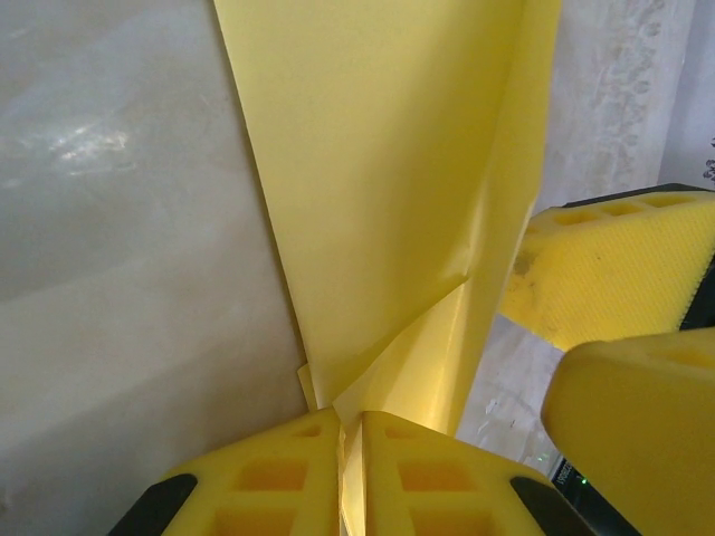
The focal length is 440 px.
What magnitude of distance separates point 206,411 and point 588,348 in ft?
0.195

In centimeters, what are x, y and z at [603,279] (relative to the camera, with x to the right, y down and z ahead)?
(6.5, 0.2, 11.2)

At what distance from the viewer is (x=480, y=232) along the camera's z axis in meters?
0.122

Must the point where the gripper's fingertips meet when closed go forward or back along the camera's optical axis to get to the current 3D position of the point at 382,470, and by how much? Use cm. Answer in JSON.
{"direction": "back", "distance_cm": 2.7}

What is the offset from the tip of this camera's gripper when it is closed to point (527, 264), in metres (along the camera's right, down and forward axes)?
(0.045, -0.036, 0.019)

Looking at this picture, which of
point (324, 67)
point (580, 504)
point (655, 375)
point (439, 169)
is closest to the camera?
point (655, 375)

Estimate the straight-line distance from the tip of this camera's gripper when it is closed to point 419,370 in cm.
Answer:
3.1

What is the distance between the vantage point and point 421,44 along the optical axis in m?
0.091

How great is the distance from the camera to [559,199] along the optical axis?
199 mm

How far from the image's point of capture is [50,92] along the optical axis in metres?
0.047

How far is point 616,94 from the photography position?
243 mm

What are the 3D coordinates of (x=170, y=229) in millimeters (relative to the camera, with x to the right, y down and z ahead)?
(-25, -6, 61)

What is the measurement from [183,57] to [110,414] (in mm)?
49

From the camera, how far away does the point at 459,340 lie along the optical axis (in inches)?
4.97

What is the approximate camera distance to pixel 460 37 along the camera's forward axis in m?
0.102

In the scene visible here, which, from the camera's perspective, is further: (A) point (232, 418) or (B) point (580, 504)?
(B) point (580, 504)

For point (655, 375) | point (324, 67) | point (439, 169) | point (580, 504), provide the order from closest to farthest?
point (655, 375), point (324, 67), point (439, 169), point (580, 504)

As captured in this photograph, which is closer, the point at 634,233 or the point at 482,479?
the point at 482,479

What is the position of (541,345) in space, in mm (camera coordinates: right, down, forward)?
(100, 39, 229)

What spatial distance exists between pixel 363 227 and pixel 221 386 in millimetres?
40

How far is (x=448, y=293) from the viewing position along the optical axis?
120 millimetres

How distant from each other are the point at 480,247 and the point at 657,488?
0.075 meters

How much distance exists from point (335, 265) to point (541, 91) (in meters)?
0.102

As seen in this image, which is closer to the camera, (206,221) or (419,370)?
(206,221)

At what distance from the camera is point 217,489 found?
0.201ft

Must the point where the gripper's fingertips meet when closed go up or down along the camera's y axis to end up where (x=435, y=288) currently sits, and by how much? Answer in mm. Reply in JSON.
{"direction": "up", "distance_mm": 30}
